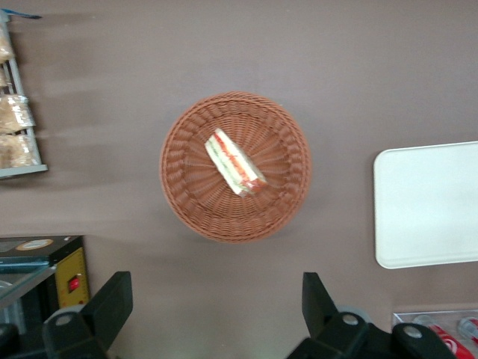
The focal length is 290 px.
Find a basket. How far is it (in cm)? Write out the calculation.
Position in the image: (187, 202)
Edge pixels: (162, 186), (309, 149)
Apparent size = √((309 − 162)² + (186 − 149)²) = 152 px
Real size ≈ 29.3 cm
Distance = focal length × real size ÷ apparent size = 290 × 29.3 ÷ 152 = 55.9 cm
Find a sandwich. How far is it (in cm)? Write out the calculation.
Position in the image: (234, 163)
Edge pixels: (220, 173), (243, 153)
Apparent size = √((243 − 220)² + (173 − 153)²) = 30 px
Real size ≈ 5.5 cm
Distance = focal length × real size ÷ apparent size = 290 × 5.5 ÷ 30 = 53.2 cm
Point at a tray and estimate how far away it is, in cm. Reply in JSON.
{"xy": [426, 202], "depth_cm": 62.5}
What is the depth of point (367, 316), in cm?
66.8
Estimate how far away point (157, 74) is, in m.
0.590
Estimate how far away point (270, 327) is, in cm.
67.3
